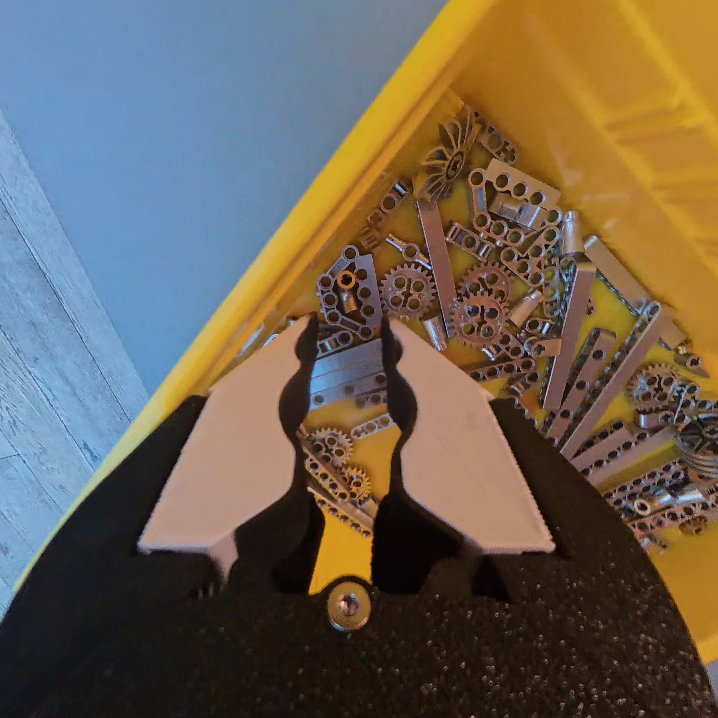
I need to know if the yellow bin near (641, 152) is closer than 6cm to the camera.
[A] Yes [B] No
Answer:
[B]
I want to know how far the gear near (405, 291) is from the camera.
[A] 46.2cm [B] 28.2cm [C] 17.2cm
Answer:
[C]
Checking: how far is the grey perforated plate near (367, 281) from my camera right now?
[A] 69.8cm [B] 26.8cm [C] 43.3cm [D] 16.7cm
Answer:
[D]
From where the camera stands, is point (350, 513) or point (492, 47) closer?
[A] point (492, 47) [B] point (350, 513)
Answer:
[A]
